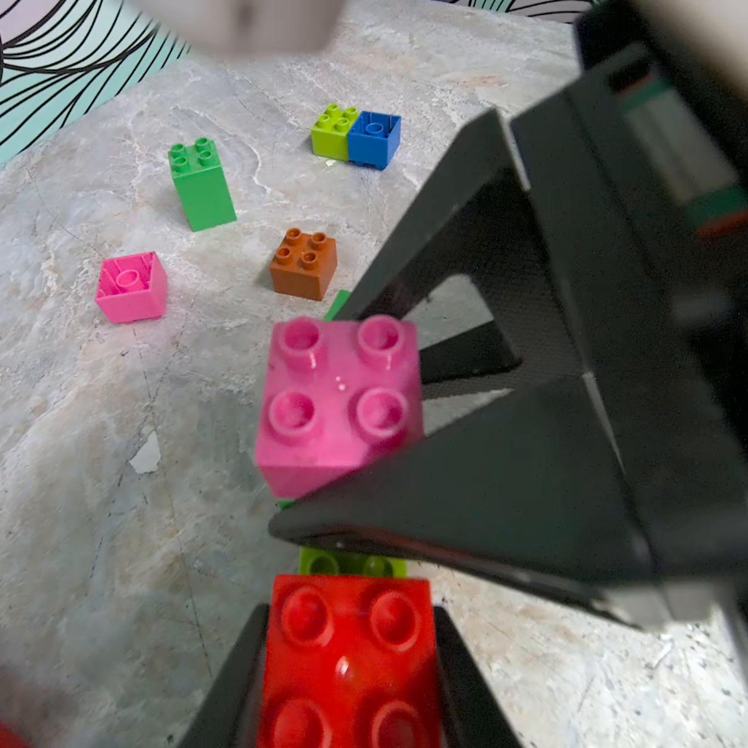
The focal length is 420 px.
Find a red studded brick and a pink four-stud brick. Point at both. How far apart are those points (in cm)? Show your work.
Red studded brick: pixel (350, 668), depth: about 7.5 cm
Pink four-stud brick: pixel (341, 400), depth: about 8.1 cm
Difference in the image plane: about 4.4 cm
Depth difference = 8.1 - 7.5 = 0.6 cm
Distance = sqrt(difference in the image plane^2 + depth difference^2) = sqrt(4.4^2 + 0.6^2) = 4.4 cm
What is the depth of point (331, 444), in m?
0.078
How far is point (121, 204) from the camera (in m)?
0.327
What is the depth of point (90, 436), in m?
0.219
